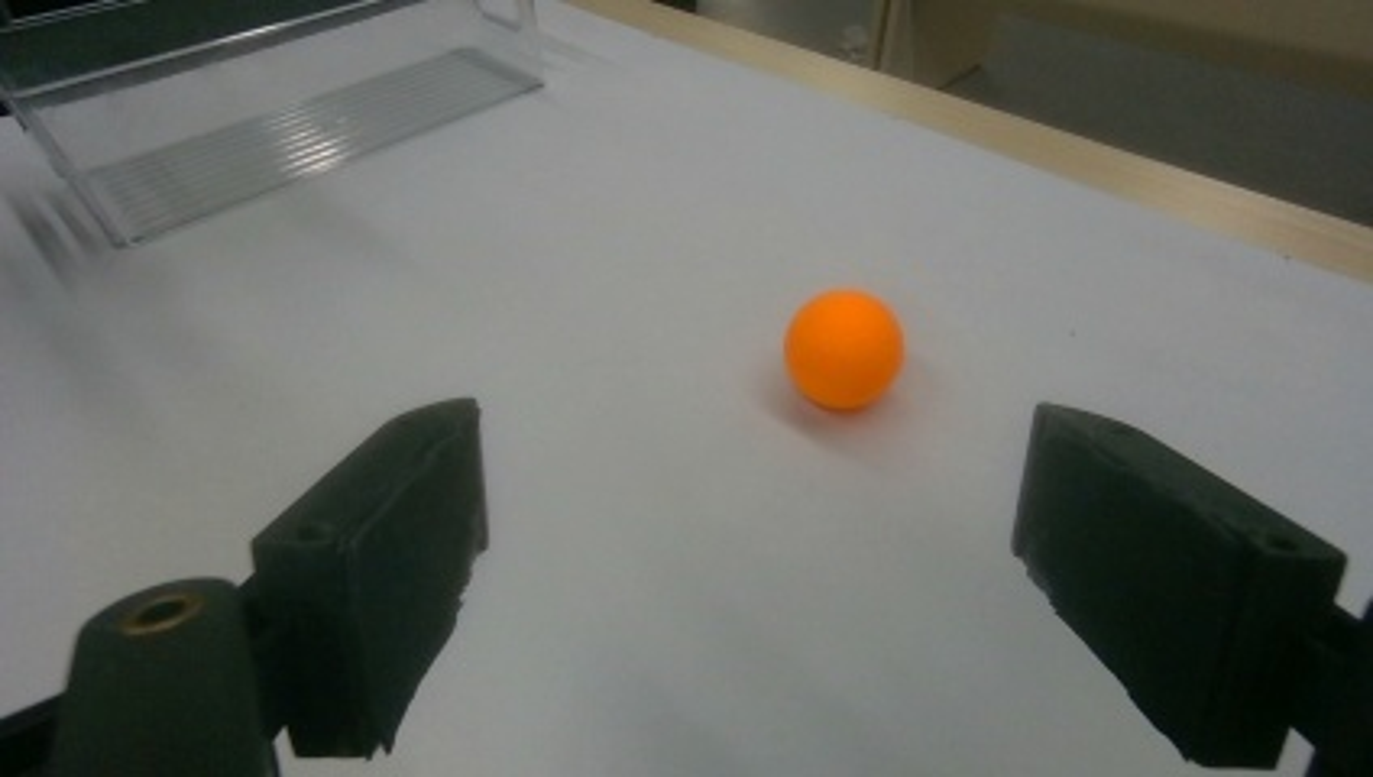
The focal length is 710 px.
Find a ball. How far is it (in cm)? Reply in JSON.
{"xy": [843, 351], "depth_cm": 22.9}
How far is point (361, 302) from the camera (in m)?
0.30
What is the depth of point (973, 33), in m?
1.95
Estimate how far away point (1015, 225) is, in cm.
33.5
